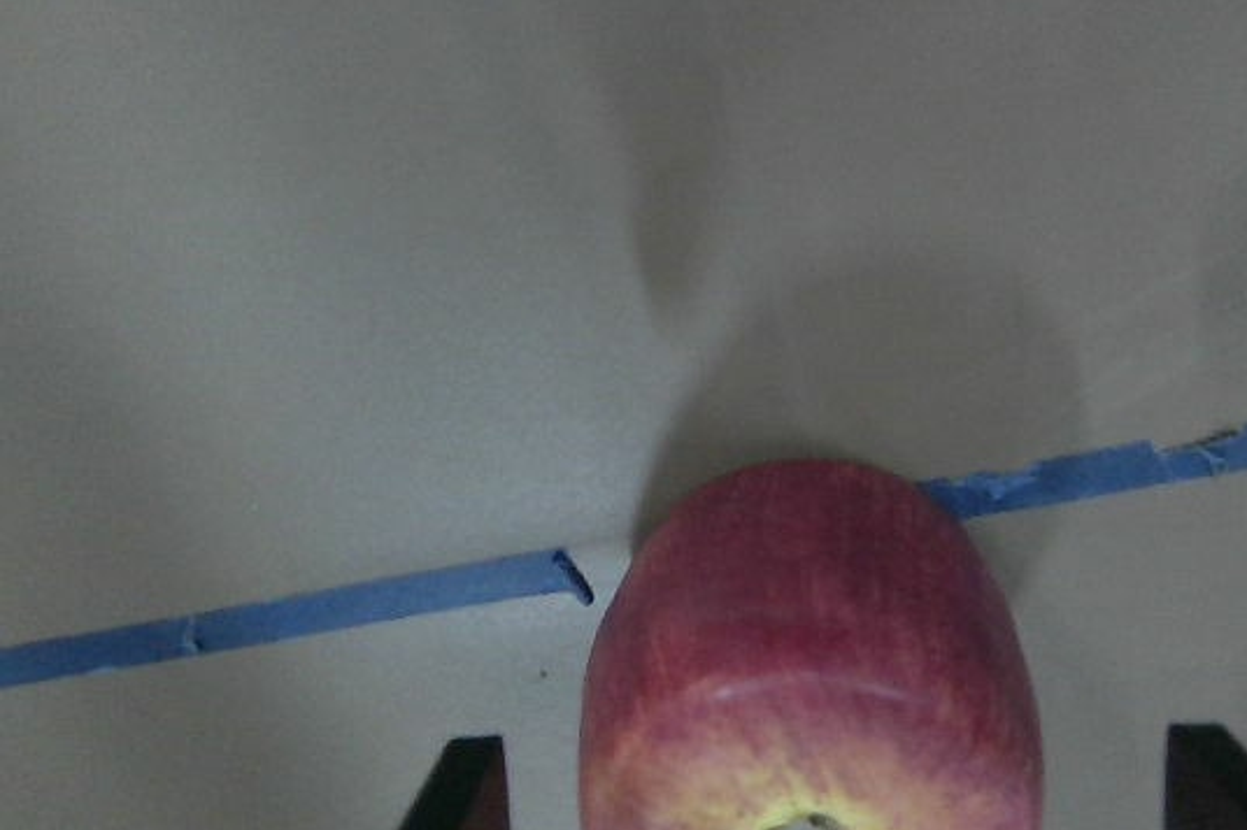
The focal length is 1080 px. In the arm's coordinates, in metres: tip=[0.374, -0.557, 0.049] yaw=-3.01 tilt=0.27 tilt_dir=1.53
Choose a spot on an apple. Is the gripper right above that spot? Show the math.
Apple: at (803, 700)
Going straight down, the gripper lands at: (828, 754)
Offset right in the picture ~ -0.004 m
Offset up in the picture ~ 0.016 m
Picture right, in the arm's axes = (cos(yaw), sin(yaw)) = (cos(-3.01), sin(-3.01)) = (-0.991, -0.131)
Picture up, in the arm's axes = (-sin(yaw), cos(yaw)) = (0.131, -0.991)
Move = offset right * picture right + offset up * picture up = -0.004 * (-0.991, -0.131) + 0.016 * (0.131, -0.991) = (0.006, -0.015) m
Goal = tip + move = (0.374, -0.557) + (0.006, -0.015) = (0.380, -0.572) m
Length of the move = sqrt(0.006**2 + (-0.015)**2) = 0.016 m
Lined up (within 0.02 m)? 0.016 < 0.02, so yes
